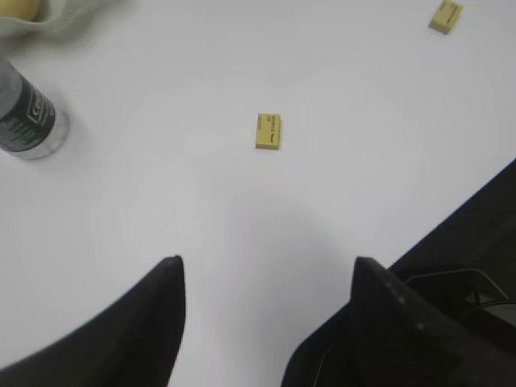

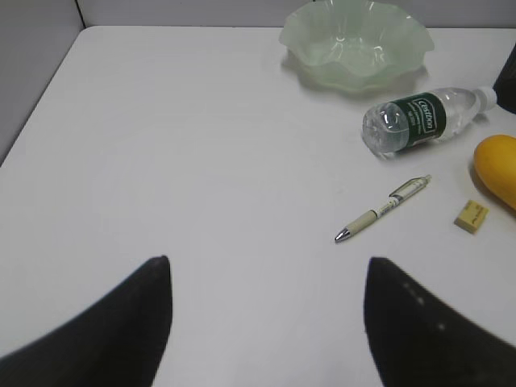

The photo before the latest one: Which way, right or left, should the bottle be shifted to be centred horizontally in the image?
right
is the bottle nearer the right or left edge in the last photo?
right
